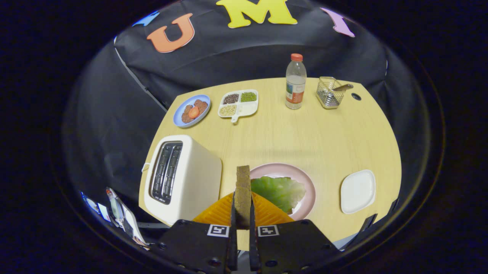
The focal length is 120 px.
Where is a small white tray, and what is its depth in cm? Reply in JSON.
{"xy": [246, 107], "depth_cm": 45.2}
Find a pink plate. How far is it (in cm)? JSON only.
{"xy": [275, 169], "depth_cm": 30.3}
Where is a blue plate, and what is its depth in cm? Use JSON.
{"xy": [202, 97], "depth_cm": 53.8}
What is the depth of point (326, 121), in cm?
36.3
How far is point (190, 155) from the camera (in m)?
0.21
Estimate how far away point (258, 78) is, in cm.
65.9
